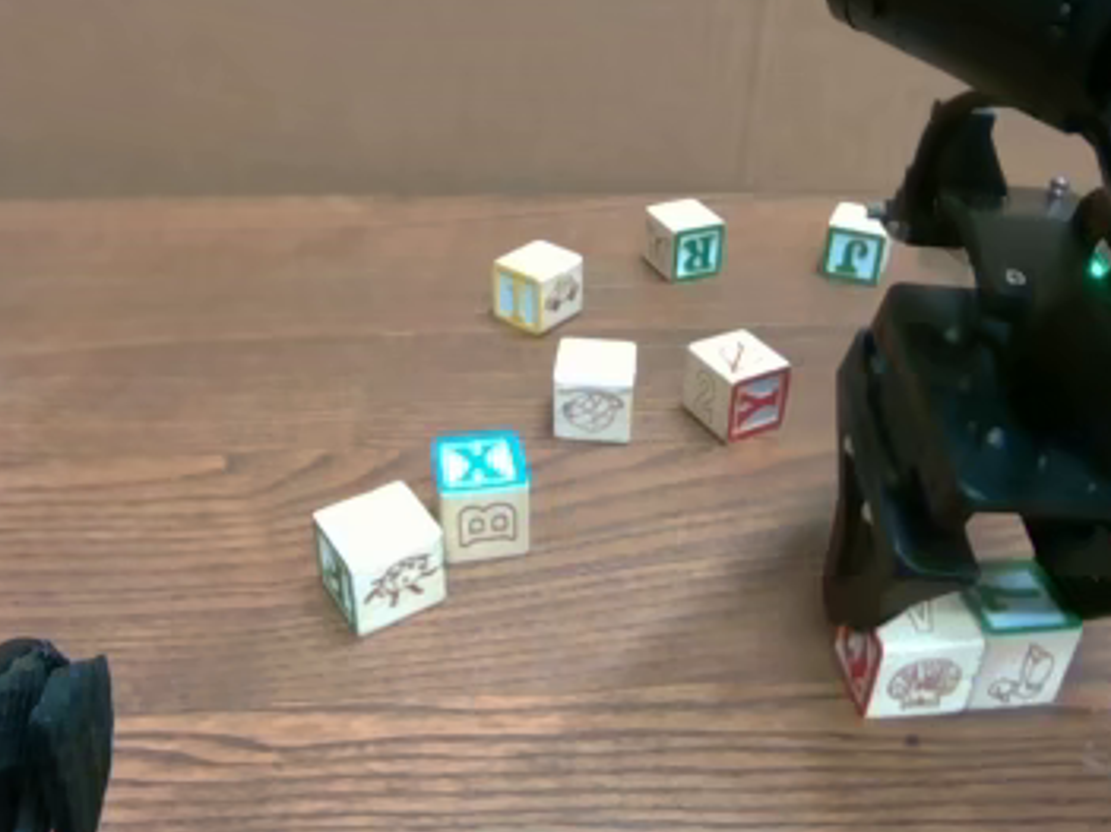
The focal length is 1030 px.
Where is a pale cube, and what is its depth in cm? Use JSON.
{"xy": [482, 460], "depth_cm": 34.5}
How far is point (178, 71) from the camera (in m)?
0.583
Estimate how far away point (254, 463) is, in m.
0.391
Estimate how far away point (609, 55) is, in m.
0.587
